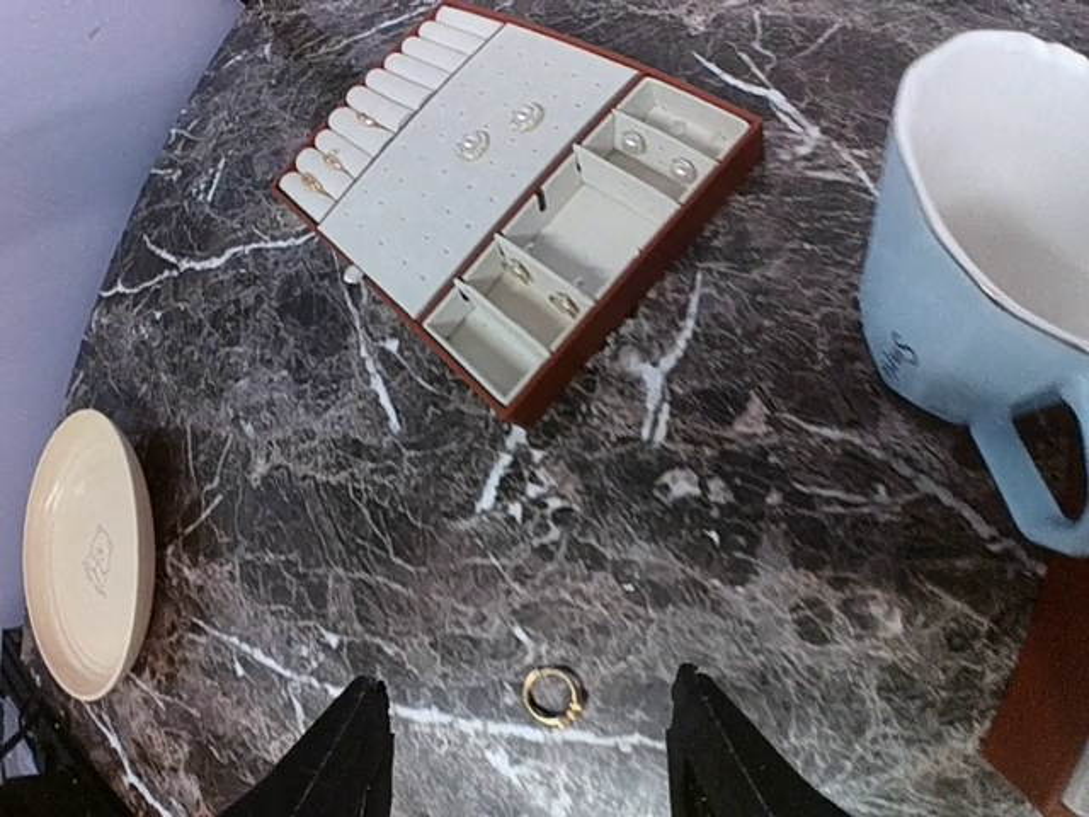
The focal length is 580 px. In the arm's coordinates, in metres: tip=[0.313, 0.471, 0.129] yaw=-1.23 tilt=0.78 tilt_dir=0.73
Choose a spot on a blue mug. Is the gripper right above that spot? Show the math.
Blue mug: at (974, 298)
Where the gripper would land: (644, 631)
Error right in the image: about 0.088 m
Error up in the image: about 0.069 m
Image right, in the arm's axes = (cos(yaw), sin(yaw)) = (cos(-1.23), sin(-1.23)) = (0.334, -0.942)
Image up, in the arm's axes = (-sin(yaw), cos(yaw)) = (0.942, 0.334)
Move = error right * image right + error up * image up = 0.088 * (0.334, -0.942) + 0.069 * (0.942, 0.334) = (0.094, -0.060) m
Goal = tip + move = (0.313, 0.471) + (0.094, -0.060) = (0.407, 0.411) m
Length of the move = sqrt(0.094^2 + (-0.060)^2) = 0.112 m
Lined up (within 0.02 m)? 0.112 >= 0.02, so no
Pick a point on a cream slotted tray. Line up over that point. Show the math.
Cream slotted tray: at (89, 535)
Where the gripper would land: (644, 631)
Error right in the image: about -0.379 m
Error up in the image: about 0.025 m
Image right, in the arm's axes = (cos(yaw), sin(yaw)) = (cos(-1.23), sin(-1.23)) = (0.334, -0.942)
Image up, in the arm's axes = (-sin(yaw), cos(yaw)) = (0.942, 0.334)
Move = error right * image right + error up * image up = -0.379 * (0.334, -0.942) + 0.025 * (0.942, 0.334) = (-0.103, 0.365) m
Goal = tip + move = (0.313, 0.471) + (-0.103, 0.365) = (0.210, 0.836) m
Length of the move = sqrt((-0.103)^2 + 0.365^2) = 0.379 m
Lined up before moving (within 0.02 m)? 0.379 >= 0.02, so no
